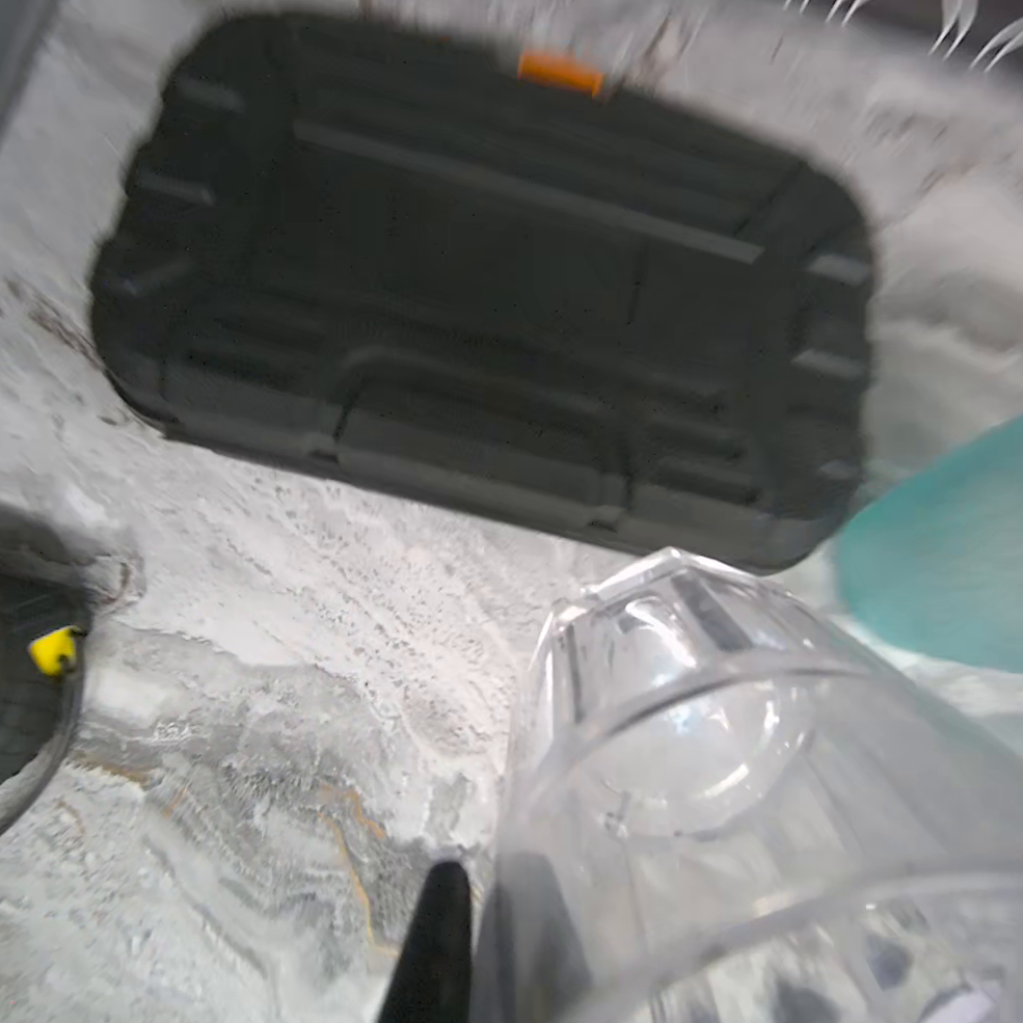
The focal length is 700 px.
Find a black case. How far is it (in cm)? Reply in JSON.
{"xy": [479, 278], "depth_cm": 21.7}
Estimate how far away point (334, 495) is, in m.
0.266
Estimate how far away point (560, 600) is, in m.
0.267
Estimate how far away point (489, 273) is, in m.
0.218
